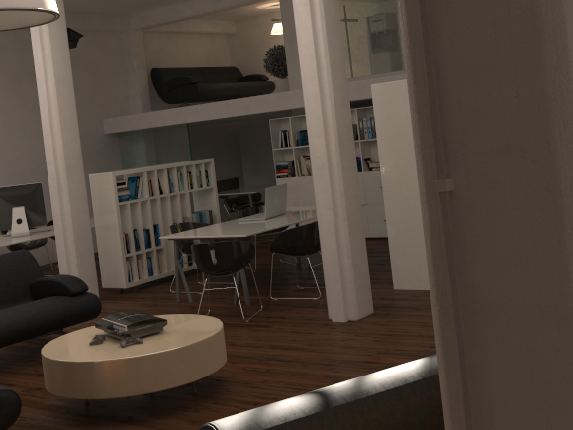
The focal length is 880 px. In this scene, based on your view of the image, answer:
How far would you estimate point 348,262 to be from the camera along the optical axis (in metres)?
10.0

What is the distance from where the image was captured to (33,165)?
18456mm

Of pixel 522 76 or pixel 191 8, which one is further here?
pixel 191 8

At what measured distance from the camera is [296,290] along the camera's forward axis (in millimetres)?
12346

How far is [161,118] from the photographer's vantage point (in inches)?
745

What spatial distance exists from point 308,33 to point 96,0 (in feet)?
30.2

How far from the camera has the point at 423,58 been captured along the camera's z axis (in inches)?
83.8

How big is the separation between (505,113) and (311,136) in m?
7.99

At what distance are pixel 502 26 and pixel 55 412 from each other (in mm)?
6722

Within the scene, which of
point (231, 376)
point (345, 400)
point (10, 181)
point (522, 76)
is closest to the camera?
point (522, 76)

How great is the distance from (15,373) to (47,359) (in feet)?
7.20

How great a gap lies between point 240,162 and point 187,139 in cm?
499

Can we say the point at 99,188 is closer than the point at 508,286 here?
No

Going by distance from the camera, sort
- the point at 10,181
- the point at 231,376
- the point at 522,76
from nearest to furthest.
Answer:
the point at 522,76
the point at 231,376
the point at 10,181

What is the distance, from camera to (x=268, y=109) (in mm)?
17183

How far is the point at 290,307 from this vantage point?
36.9ft

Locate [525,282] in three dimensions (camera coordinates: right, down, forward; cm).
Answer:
(55, 16, 206)

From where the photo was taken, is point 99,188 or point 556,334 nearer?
point 556,334

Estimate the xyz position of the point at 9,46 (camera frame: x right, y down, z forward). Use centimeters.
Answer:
(-580, -352, 1803)

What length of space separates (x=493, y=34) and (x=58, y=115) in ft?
37.3

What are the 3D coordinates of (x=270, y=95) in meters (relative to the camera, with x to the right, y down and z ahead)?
(-0.31, -2.34, 17.10)

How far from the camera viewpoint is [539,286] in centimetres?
205

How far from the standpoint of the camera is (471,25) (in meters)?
2.04
